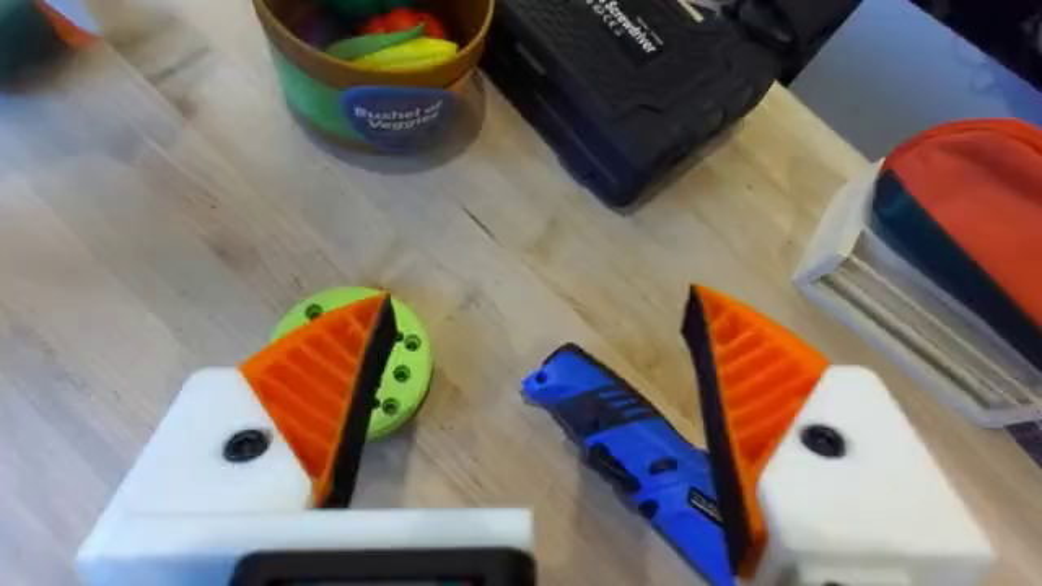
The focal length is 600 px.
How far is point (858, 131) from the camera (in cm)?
128.2
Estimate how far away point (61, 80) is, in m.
0.371
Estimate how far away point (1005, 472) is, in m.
0.437
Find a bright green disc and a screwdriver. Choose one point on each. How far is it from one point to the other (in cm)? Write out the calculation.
Bright green disc: at (417, 368), depth ≈ 33.9 cm
Screwdriver: at (627, 458), depth ≈ 33.4 cm
Gap in the image plane ≈ 12.9 cm
Depth gap = 33.9 - 33.4 = 0.5 cm
Distance = √(gap in the image plane² + depth gap²) = √(12.9² + 0.5²) = 12.9 cm
